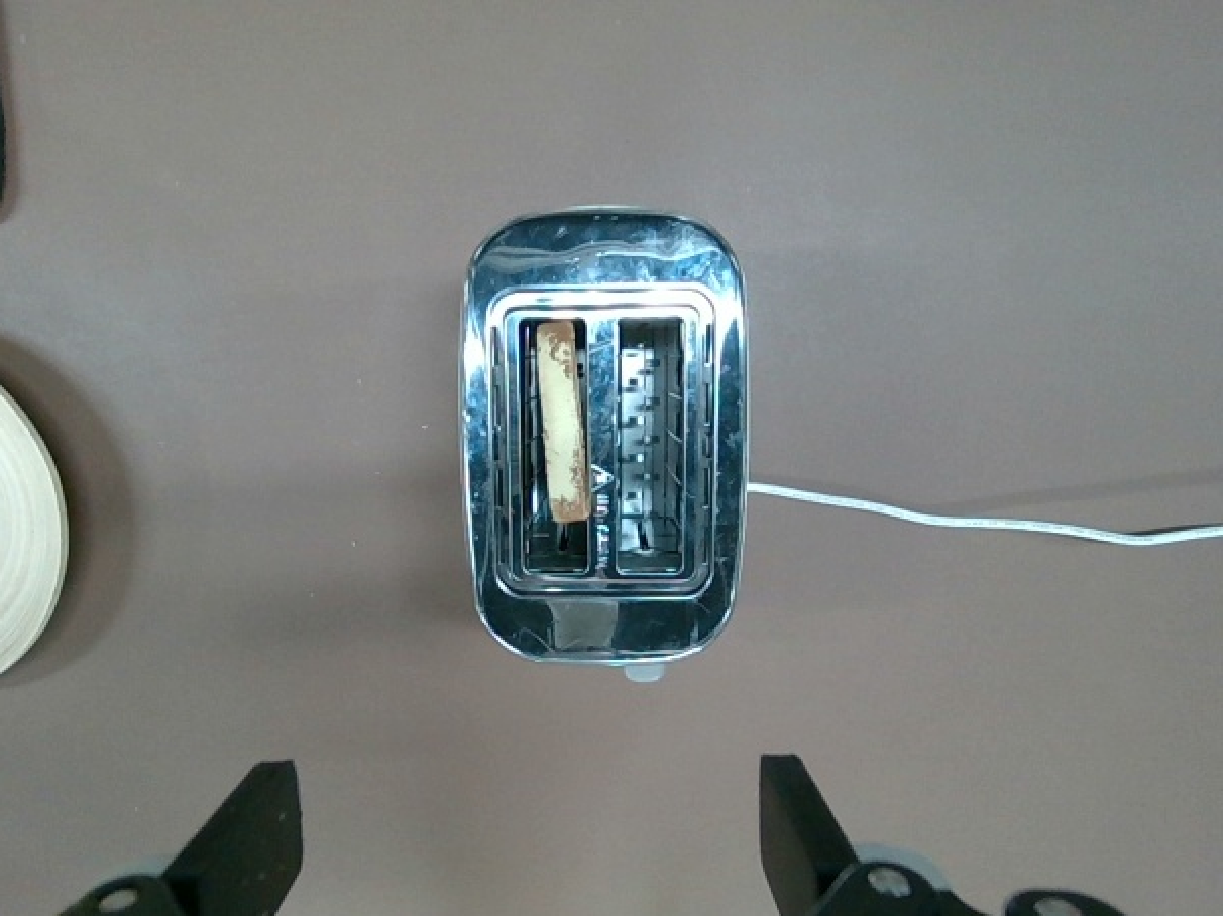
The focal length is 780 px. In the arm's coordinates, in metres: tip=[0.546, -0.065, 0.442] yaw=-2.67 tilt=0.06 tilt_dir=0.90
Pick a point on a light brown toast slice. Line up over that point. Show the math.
Light brown toast slice: at (568, 418)
Going straight down, the gripper lands at: (585, 525)
Offset right in the image ~ -0.008 m
Offset up in the image ~ 0.059 m
Image right, in the arm's axes = (cos(yaw), sin(yaw)) = (cos(-2.67), sin(-2.67)) = (-0.891, -0.454)
Image up, in the arm's axes = (-sin(yaw), cos(yaw)) = (0.454, -0.891)
Move = offset right * image right + offset up * image up = -0.008 * (-0.891, -0.454) + 0.059 * (0.454, -0.891) = (0.034, -0.049) m
New position = tip + move = (0.546, -0.065) + (0.034, -0.049) = (0.580, -0.114) m
Distance to move = sqrt(0.034**2 + (-0.049)**2) = 0.060 m
Lined up to begin with (within 0.02 m)? 0.060 >= 0.02, so no
